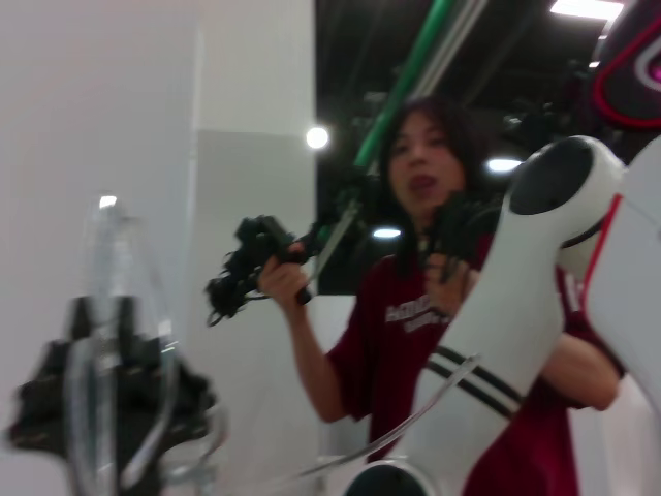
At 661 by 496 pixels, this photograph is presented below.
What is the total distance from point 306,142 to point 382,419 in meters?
1.307

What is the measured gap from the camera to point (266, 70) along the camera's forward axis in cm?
231.8

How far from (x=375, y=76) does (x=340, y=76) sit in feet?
1.014

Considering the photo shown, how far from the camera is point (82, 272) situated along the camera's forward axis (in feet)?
2.700

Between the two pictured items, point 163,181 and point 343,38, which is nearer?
point 163,181

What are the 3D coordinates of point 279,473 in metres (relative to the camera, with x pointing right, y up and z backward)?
(-0.129, -0.651, -1.848)

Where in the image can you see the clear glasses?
(108, 300)

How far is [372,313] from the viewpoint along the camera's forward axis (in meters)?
1.247

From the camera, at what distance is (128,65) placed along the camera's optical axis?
945mm

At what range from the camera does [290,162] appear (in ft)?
7.262

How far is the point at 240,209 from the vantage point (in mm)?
2103

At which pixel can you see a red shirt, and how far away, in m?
(413,321), 1.151 m

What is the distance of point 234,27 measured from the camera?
7.684 feet

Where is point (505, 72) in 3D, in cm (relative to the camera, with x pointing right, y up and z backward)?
(150.6, 147.9, -525.2)

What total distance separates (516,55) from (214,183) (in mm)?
3718

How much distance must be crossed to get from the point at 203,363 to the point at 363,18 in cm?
372.0

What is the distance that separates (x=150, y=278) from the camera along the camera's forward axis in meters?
0.843

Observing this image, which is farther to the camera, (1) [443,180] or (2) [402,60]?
(2) [402,60]

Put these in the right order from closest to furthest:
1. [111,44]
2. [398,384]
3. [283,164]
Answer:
1. [111,44]
2. [398,384]
3. [283,164]
